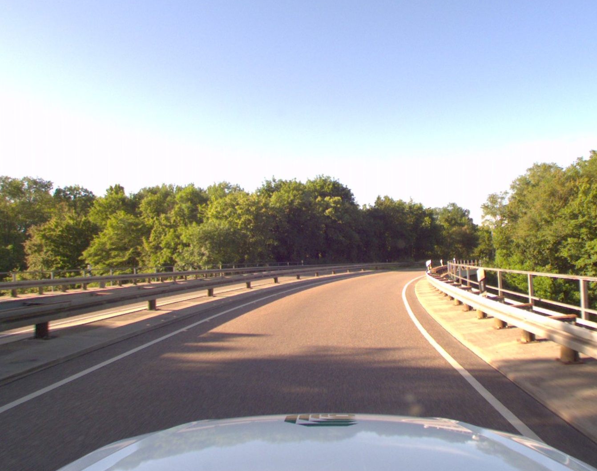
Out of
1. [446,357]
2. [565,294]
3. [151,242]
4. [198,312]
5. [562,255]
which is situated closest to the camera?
[446,357]

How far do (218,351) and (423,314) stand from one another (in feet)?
21.2

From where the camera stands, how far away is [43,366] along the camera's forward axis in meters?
5.80

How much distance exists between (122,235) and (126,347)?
49786 millimetres

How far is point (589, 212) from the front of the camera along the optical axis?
128 feet

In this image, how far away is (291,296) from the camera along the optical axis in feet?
54.3

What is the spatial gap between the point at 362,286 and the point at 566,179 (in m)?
41.1

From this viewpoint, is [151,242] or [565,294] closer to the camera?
[565,294]

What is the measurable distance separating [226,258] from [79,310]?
1284 inches

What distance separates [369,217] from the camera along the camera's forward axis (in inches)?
2778

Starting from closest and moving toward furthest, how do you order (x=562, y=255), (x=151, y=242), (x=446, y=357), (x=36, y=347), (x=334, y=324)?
1. (x=446, y=357)
2. (x=36, y=347)
3. (x=334, y=324)
4. (x=562, y=255)
5. (x=151, y=242)

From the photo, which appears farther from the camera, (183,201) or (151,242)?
(183,201)

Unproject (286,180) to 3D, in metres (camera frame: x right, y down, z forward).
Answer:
(-1.73, -7.95, 64.48)

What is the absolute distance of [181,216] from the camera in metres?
56.0

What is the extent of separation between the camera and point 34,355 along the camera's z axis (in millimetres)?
6386

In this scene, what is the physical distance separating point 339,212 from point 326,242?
460 cm

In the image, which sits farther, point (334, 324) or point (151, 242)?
point (151, 242)

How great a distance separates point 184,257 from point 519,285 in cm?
3205

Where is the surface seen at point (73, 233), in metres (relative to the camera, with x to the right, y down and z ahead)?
(-29.26, -0.15, 57.36)

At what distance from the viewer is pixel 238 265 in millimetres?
42773

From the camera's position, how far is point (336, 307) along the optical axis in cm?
1297

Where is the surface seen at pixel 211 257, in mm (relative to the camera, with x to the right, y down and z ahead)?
(-7672, 1944, 38724)

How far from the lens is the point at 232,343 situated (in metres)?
7.58
